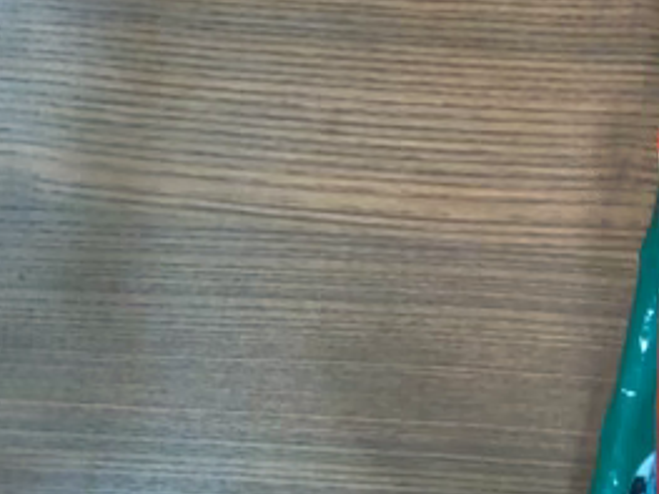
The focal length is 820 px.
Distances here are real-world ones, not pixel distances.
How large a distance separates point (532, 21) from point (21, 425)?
0.586 ft

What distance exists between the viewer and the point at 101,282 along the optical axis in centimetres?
22.5

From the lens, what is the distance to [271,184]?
220 mm

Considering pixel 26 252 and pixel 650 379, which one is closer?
pixel 650 379

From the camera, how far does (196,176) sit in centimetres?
22.1

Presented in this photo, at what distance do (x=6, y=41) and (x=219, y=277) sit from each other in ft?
0.29

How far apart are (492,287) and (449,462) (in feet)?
0.16

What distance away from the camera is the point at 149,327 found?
22.5 cm

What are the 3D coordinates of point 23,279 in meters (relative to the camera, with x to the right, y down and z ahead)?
(-0.086, 0.009, 0.227)

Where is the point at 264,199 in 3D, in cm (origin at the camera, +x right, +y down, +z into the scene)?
(-1.8, -1.3, 22.0)

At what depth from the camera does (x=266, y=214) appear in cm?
22.0

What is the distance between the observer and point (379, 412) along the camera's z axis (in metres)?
0.22

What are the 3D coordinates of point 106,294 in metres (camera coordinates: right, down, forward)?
(-0.062, 0.013, 0.226)

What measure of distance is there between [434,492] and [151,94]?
133 millimetres

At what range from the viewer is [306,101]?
21.7 cm

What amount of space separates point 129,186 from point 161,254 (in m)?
0.02

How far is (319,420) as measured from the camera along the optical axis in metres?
0.22

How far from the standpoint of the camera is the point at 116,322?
8.89 inches
